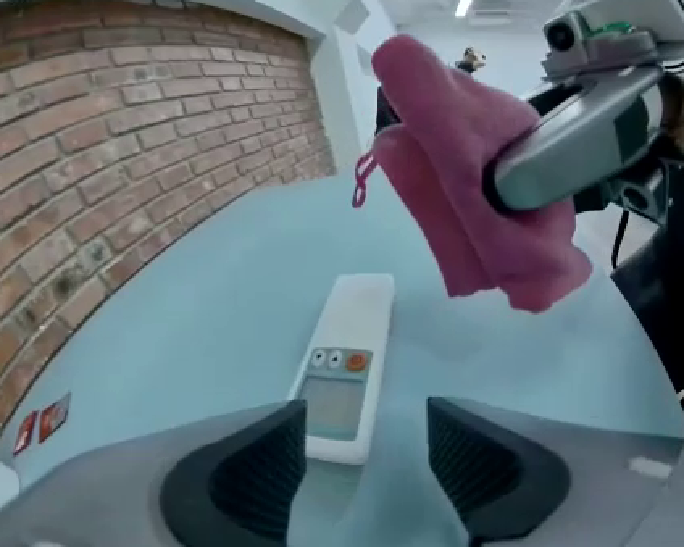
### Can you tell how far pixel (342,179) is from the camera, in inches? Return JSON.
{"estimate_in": 24.2}

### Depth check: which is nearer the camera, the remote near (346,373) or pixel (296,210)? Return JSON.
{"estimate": "remote near (346,373)"}

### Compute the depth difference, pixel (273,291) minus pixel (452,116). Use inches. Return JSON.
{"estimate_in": 7.0}

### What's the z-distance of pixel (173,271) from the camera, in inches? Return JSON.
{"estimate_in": 16.0}

